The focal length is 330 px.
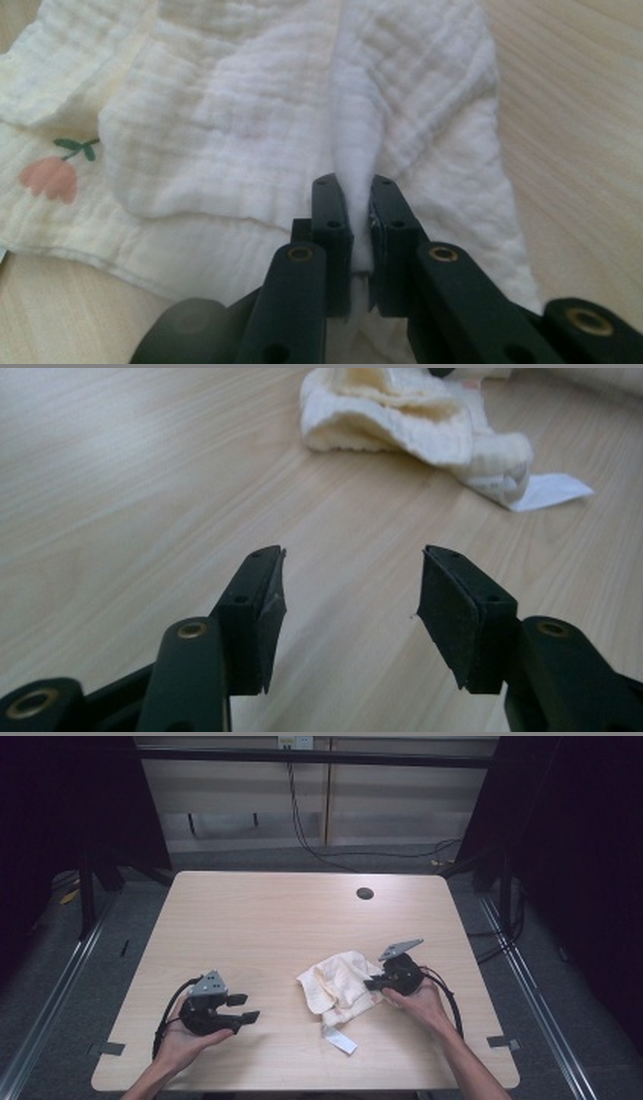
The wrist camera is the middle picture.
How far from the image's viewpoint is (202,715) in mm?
49

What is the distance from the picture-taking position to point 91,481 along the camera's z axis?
0.181 m

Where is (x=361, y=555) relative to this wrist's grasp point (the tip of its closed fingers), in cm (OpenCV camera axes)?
(1.2, -0.5, 6.6)

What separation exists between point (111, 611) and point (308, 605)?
0.089m

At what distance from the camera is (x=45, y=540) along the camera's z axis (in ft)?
0.522

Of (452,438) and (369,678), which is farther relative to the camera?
(452,438)

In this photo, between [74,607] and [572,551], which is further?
[572,551]

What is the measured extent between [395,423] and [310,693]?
0.568 feet

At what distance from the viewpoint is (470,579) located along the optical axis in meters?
0.084

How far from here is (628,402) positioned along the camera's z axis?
0.311 meters

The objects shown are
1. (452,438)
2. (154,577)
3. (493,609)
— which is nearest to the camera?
(493,609)

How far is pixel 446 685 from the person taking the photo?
14.9 centimetres

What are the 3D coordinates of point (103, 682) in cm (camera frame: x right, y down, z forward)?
(-8.8, 5.3, 13.1)

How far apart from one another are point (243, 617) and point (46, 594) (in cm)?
13.0

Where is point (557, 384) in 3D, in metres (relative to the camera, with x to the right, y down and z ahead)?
(0.227, -0.160, 0.314)

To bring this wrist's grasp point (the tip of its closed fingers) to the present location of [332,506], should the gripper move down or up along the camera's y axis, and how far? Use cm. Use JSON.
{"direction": "up", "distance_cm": 3.3}

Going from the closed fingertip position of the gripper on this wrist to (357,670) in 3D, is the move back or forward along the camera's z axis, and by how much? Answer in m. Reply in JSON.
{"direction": "forward", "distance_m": 0.034}

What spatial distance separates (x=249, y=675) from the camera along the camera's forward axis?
7.4 cm

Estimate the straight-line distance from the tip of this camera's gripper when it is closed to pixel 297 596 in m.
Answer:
0.055

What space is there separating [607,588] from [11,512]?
327 mm

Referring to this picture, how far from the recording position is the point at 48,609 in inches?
5.61

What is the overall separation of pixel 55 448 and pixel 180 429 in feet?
0.231

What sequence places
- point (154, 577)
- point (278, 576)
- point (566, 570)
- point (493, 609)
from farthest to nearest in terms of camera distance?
point (566, 570) → point (154, 577) → point (278, 576) → point (493, 609)

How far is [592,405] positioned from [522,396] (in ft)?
0.227

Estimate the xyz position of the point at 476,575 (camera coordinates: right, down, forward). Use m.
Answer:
(0.041, 0.007, 0.086)

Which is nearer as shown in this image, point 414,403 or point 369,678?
point 369,678

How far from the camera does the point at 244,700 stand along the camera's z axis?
13.5 cm
